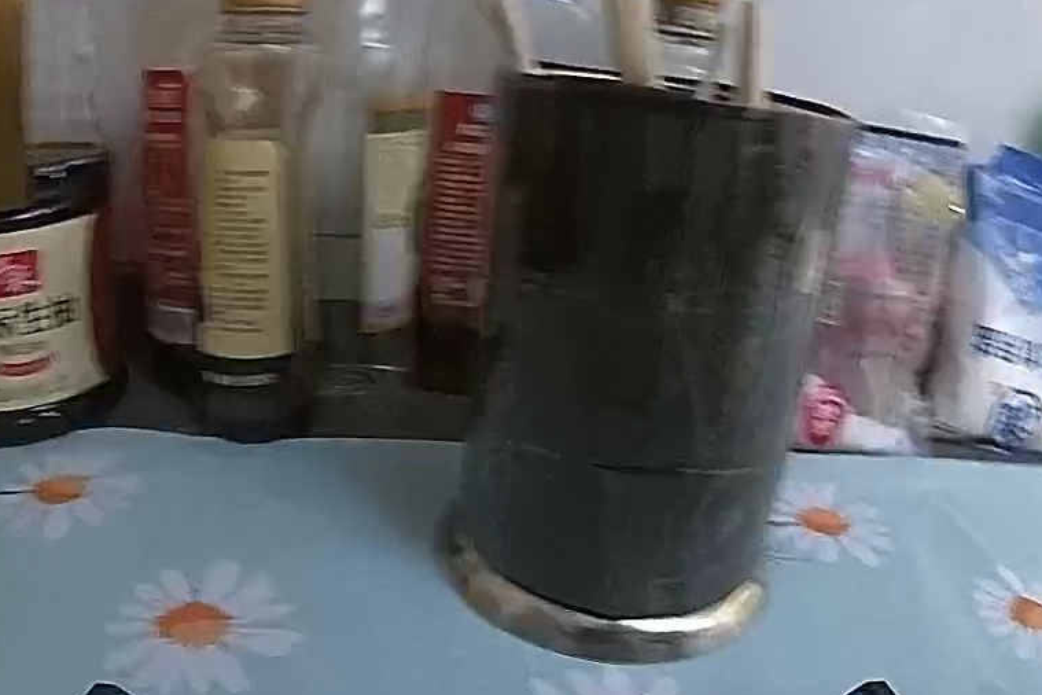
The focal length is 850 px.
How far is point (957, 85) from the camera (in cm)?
40.1
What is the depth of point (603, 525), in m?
0.24
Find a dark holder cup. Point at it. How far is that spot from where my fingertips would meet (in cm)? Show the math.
Where the fingertips would meet: at (484, 674), depth ≈ 13.1 cm
Dark holder cup: at (661, 219), depth ≈ 19.7 cm
Ahead = object depth − fingertip depth = 19.7 − 13.1 = 6.6 cm
Right of the fingertips ≈ 4.2 cm
Down from the fingertips ≈ -9.1 cm
Distance = √(ahead² + right² + down²) = √(6.6² + 4.2² + (-9.1)²) = 12.0 cm
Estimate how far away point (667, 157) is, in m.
0.19
